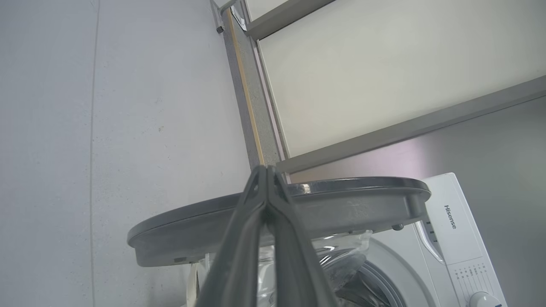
Q: the depth at point (463,261)?
1) 13.3cm
2) 7.0cm
3) 25.0cm
4) 47.1cm
A: 4)
Q: Any idea how far point (382,267) is from point (422,266)?
1) 14.7cm
2) 8.9cm
A: 2)
Q: Depth to point (382,267), please.
1) 80.7cm
2) 52.3cm
A: 2)
Q: What is the depth value of point (376,248)?
1) 103.2cm
2) 53.6cm
A: 2)
Q: How far into the scene is point (443,279), counting from the camera?
1) 454.9cm
2) 214.4cm
3) 47.6cm
4) 101.0cm
A: 3)
Q: Check whether the distance from the camera to point (405,285) exceeds 27cm.
1) Yes
2) No
A: 1)
Q: Using depth, how far is point (463,261) from point (376,248)?
1) 27.3cm
2) 19.3cm
A: 2)
Q: Please compute the straight-line distance between point (400,271) and point (443,279).
1) 9.3cm
2) 4.4cm
3) 19.8cm
4) 42.2cm
A: 1)
